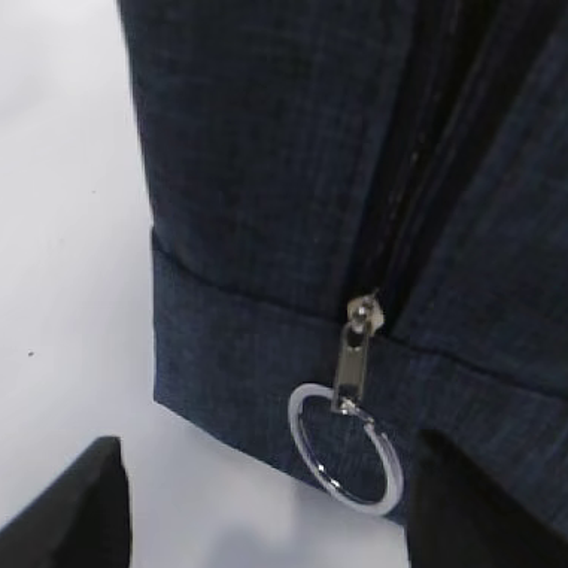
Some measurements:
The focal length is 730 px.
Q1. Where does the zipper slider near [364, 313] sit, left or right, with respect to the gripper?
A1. right

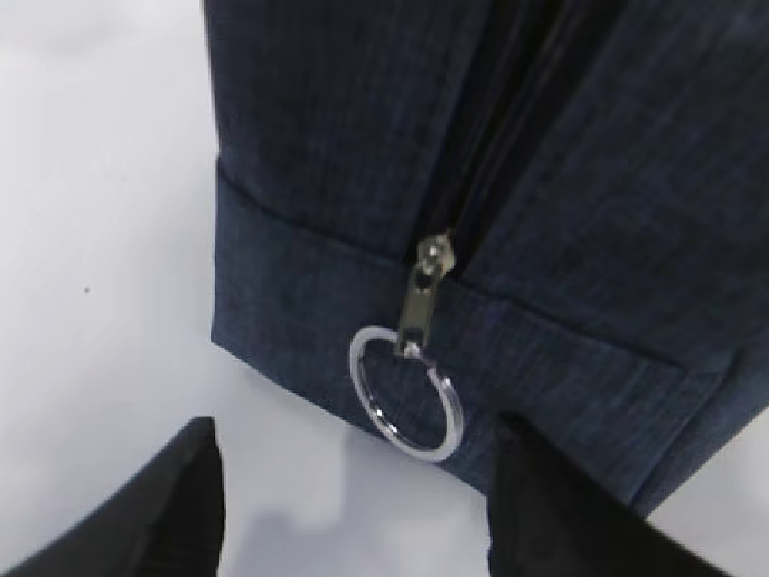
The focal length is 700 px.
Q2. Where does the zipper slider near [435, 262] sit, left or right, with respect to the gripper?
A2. right

